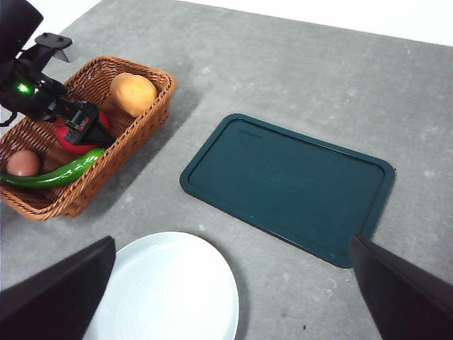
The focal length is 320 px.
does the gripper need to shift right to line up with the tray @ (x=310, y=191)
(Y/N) Y
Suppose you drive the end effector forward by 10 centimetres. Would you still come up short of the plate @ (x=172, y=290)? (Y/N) Y
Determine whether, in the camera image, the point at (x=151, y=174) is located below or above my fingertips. In the camera image, the point at (x=151, y=174) is above the fingertips.
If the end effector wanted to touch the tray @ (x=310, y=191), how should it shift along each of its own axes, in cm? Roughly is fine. Shift 11 centimetres right, 11 centimetres down and 29 centimetres forward.
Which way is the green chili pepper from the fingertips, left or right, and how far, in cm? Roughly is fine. Roughly 24 centimetres left for the green chili pepper.
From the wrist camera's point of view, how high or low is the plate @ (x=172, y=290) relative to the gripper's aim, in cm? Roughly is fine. That's 20 centimetres down, gripper frame.
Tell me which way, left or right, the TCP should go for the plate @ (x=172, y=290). I'd say left.
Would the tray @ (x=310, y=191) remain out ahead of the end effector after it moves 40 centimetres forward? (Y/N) N
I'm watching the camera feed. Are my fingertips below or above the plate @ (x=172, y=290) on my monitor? The fingertips appear above the plate @ (x=172, y=290) in the image.
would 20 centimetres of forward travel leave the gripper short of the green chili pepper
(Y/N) Y
